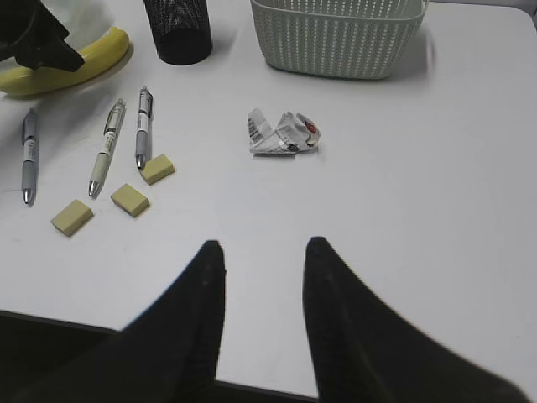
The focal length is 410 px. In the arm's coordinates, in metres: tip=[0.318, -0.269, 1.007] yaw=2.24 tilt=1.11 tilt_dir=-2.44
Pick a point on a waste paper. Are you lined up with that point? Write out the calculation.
Waste paper: pixel (284, 133)
Where the gripper would land if lowered vertically: below the picture
Offset right in the picture ≈ 0.011 m
Offset up in the picture ≈ 0.259 m
Picture right, in the arm's axes = (cos(yaw), sin(yaw)) = (cos(2.24), sin(2.24)) = (-0.620, 0.784)
Picture up, in the arm's axes = (-sin(yaw), cos(yaw)) = (-0.784, -0.620)
Move = offset right · picture right + offset up · picture up = 0.011 · (-0.620, 0.784) + 0.259 · (-0.784, -0.620) = (-0.210, -0.152) m
New position = tip + move = (0.318, -0.269) + (-0.210, -0.152) = (0.108, -0.421) m
Distance to move = √((-0.210)² + (-0.152)²) = 0.259 m
Lined up (within 0.02 m)? 0.259 ≥ 0.02, so no
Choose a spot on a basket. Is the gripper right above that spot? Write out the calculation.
Basket: pixel (336, 33)
Where the gripper would land if lowered vertically: below the picture
Offset right in the picture ≈ 0.076 m
Offset up in the picture ≈ 0.361 m
Picture right, in the arm's axes = (cos(yaw), sin(yaw)) = (cos(2.24), sin(2.24)) = (-0.620, 0.784)
Picture up, in the arm's axes = (-sin(yaw), cos(yaw)) = (-0.784, -0.620)
Move = offset right · picture right + offset up · picture up = 0.076 · (-0.620, 0.784) + 0.361 · (-0.784, -0.620) = (-0.330, -0.164) m
New position = tip + move = (0.318, -0.269) + (-0.330, -0.164) = (-0.012, -0.433) m
Distance to move = √((-0.330)² + (-0.164)²) = 0.369 m
Lined up (within 0.02 m)? 0.369 ≥ 0.02, so no
